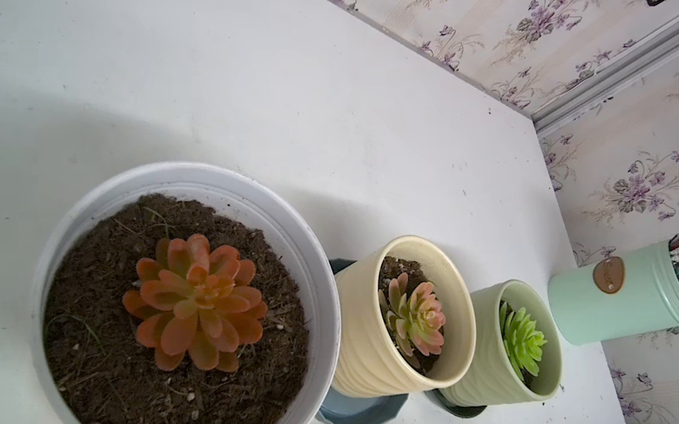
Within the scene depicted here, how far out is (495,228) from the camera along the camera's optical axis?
587mm

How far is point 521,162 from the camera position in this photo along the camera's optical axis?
0.72 meters

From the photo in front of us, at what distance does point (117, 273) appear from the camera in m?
0.18

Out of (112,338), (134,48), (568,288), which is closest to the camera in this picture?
(112,338)

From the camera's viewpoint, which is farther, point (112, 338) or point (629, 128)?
point (629, 128)

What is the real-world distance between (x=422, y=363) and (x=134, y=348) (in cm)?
20.5

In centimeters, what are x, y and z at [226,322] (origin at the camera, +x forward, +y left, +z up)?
(18.7, 5.3, -4.9)

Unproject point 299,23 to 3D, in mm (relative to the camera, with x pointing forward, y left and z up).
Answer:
(489, 46, 201)

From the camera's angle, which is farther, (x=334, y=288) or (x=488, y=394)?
(x=488, y=394)

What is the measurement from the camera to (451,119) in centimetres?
62.6

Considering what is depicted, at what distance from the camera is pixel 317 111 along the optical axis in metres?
0.45

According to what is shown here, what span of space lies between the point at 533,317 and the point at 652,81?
24.37 inches

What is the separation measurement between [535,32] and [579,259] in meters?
0.41

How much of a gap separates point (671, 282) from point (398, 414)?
1.306 ft

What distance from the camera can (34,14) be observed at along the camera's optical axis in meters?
0.30

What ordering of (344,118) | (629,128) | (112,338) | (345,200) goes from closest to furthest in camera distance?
(112,338) → (345,200) → (344,118) → (629,128)

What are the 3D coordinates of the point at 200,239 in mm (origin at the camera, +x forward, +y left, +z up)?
(198, 68, -13)

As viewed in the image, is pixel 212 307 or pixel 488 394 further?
pixel 488 394

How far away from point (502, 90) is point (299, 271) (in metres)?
0.73

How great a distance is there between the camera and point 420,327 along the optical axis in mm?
285

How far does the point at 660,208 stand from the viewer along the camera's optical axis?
0.71 metres

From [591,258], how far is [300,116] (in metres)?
0.66

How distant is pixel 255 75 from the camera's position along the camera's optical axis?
0.41 metres
